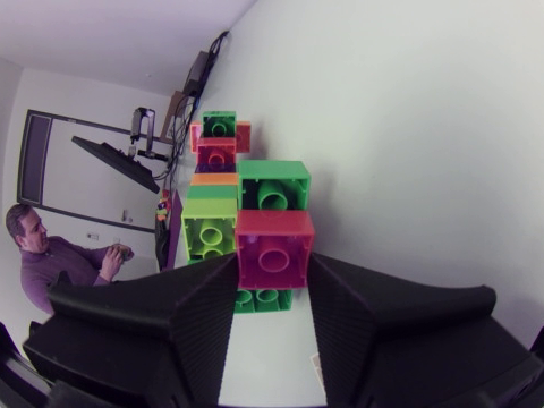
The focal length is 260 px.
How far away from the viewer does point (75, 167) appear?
2.151m

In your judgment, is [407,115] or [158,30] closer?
[407,115]

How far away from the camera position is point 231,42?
0.570 m

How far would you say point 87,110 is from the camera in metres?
2.022

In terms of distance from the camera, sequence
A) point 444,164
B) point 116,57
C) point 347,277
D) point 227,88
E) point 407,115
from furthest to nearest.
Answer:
point 116,57, point 227,88, point 407,115, point 444,164, point 347,277

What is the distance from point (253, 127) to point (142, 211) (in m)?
2.668

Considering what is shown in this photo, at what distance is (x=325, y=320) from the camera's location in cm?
8.1

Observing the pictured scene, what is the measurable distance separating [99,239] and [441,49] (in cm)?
312.8

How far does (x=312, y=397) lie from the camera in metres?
0.132

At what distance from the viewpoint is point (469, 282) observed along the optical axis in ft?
0.244

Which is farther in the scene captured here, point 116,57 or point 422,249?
point 116,57

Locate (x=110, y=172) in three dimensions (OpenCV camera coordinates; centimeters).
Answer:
(-172.1, -31.0, 234.5)

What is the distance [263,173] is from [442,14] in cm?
13.6

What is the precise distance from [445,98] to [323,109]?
0.323 feet

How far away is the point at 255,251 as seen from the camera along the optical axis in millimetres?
112

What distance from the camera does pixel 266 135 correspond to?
0.851 feet

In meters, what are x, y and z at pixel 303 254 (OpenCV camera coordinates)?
(0.013, 0.022, 0.109)
